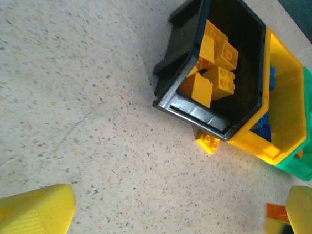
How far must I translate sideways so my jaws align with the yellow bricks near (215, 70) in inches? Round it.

right 2 inches

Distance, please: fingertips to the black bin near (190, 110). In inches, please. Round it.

~6 inches

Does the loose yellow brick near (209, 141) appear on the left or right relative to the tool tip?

right

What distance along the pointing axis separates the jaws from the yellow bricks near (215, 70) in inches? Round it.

~9 inches

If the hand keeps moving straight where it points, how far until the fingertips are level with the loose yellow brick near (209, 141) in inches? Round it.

~7 inches

